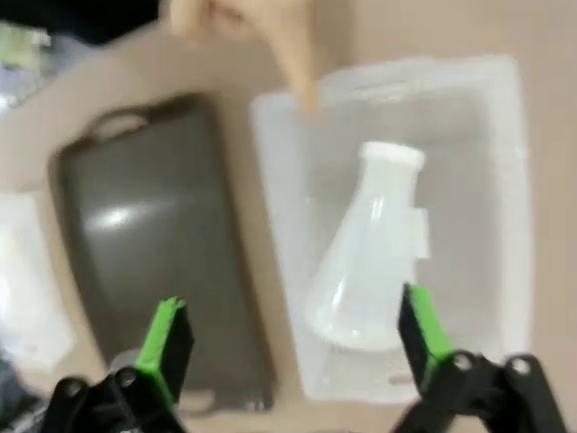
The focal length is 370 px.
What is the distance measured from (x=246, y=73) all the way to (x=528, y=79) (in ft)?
0.943

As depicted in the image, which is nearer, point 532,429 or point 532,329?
point 532,429

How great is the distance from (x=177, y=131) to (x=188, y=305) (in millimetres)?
214

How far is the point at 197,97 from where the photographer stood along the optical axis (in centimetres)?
37.8

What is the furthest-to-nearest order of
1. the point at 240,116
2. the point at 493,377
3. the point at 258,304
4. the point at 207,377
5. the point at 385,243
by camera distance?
1. the point at 207,377
2. the point at 258,304
3. the point at 240,116
4. the point at 385,243
5. the point at 493,377

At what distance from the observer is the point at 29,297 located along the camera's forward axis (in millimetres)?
503

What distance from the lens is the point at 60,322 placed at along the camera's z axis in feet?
1.749

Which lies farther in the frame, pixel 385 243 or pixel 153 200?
pixel 153 200

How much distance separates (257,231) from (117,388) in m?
0.316

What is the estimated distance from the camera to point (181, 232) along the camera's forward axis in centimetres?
42.7

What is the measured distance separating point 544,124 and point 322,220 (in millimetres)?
247

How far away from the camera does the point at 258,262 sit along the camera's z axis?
40.9 cm

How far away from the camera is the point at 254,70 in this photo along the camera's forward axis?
0.367 meters

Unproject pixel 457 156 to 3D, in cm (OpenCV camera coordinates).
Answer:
(15.9, -5.6, 32.3)

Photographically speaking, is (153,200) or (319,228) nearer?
(319,228)

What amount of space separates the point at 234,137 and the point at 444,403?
0.351 m

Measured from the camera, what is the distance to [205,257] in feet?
1.389

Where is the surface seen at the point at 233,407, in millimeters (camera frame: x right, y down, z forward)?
(-73, 254, 443)

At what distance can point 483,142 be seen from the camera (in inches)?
12.25

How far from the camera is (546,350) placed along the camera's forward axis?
324mm

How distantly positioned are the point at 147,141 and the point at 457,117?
0.344 meters

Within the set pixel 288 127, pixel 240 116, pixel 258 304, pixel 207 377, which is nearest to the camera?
pixel 288 127

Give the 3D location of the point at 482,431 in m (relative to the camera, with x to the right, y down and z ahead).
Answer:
(0.246, 0.273, 0.367)
